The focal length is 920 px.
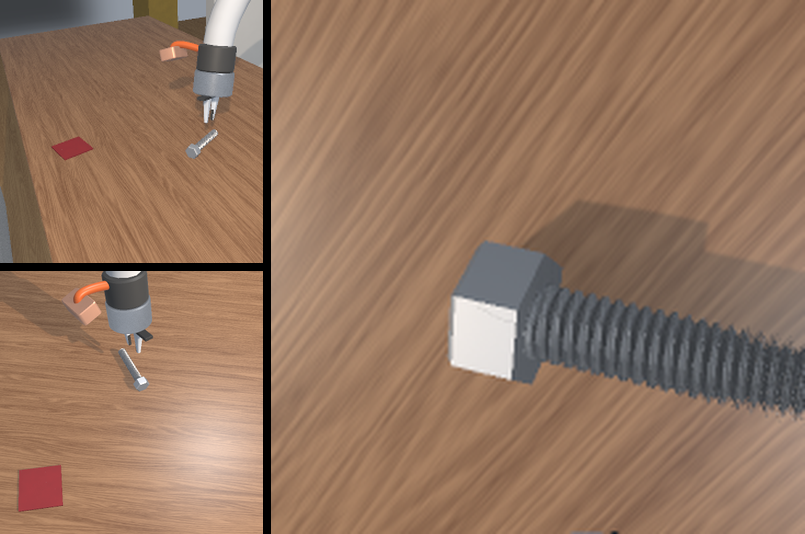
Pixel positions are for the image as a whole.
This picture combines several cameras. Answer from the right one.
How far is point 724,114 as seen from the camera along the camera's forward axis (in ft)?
0.556

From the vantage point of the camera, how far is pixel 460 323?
17.5 cm

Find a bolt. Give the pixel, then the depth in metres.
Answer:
[695,358], 0.167 metres

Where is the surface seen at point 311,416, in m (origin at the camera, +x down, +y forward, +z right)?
(0.036, 0.229, -0.054)

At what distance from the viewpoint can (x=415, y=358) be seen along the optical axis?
0.213m

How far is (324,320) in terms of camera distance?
0.716ft

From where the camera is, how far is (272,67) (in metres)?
0.201

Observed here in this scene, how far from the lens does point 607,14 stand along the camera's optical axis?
0.563ft

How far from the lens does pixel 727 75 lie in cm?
16.7

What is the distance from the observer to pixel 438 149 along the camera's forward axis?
19.3 cm
